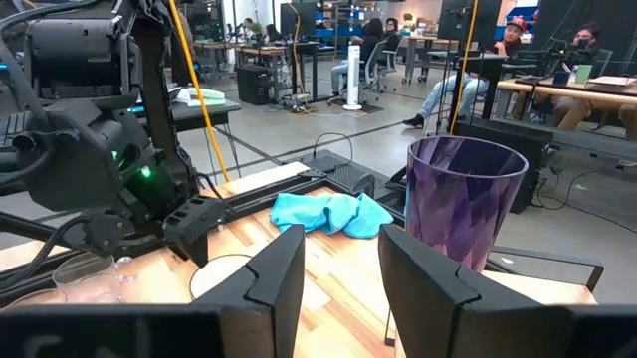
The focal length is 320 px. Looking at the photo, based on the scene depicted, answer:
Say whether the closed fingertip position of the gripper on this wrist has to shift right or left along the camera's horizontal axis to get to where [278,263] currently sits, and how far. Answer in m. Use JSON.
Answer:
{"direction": "left", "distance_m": 0.019}

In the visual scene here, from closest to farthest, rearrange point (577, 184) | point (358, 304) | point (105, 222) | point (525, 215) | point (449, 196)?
point (449, 196)
point (105, 222)
point (358, 304)
point (525, 215)
point (577, 184)

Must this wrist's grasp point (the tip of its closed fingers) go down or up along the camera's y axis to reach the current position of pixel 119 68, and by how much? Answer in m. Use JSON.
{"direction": "up", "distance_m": 0.116}

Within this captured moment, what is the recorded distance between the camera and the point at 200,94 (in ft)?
3.095

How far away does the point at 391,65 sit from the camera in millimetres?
5181

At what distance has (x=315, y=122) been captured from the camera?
4548 millimetres

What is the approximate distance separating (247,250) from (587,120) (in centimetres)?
293.2

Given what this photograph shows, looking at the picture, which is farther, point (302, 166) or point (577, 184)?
point (577, 184)

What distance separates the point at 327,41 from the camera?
5523 millimetres

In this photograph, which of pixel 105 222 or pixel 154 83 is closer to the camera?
pixel 105 222

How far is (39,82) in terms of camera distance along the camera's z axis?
263mm

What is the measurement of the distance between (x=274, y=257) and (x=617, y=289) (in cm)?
231.8

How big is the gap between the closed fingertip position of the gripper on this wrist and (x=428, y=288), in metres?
0.040

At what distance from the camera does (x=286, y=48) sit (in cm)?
483.2

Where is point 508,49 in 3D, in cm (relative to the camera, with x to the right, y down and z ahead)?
(178.6, -122.9, 297.7)

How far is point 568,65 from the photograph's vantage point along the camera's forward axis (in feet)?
8.270

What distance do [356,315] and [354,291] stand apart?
0.049m

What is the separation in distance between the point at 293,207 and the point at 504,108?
8.916 ft

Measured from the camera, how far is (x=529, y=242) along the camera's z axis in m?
2.046

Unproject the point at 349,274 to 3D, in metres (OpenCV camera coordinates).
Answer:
(0.059, 0.166, 0.569)

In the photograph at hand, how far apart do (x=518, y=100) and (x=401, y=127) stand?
1713mm

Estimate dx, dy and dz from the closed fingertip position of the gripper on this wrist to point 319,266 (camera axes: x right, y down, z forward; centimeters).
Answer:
(-0.4, 13.7, 48.1)

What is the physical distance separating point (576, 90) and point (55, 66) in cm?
282.4

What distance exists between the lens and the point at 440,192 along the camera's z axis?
24.7 cm

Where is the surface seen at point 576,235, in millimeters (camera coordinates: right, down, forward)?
(1713, 355, 2100)

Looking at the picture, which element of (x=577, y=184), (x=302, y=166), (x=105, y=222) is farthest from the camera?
(x=577, y=184)

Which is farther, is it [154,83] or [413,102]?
[413,102]
